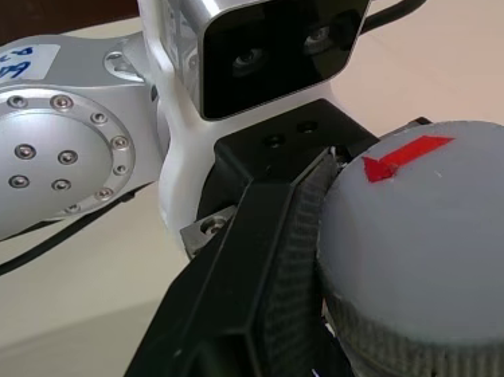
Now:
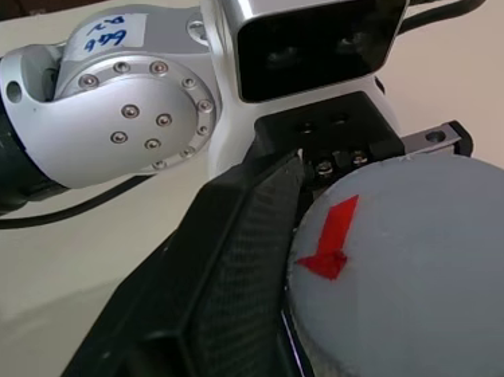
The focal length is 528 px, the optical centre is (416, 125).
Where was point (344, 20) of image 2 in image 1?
moved
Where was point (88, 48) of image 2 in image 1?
out of view
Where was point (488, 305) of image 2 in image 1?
moved
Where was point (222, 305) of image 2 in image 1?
on the gripper
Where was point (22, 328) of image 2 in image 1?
out of view
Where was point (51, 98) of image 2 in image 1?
out of view
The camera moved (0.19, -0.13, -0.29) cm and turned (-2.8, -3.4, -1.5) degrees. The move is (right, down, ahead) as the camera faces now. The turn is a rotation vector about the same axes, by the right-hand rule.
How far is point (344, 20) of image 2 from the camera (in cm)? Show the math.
Match in image 1: it moved, so can't triangulate
Depth ≈ 12.1 cm
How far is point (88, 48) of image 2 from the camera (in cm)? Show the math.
Match in image 1: out of view, so can't triangulate
Depth ≈ 18.3 cm
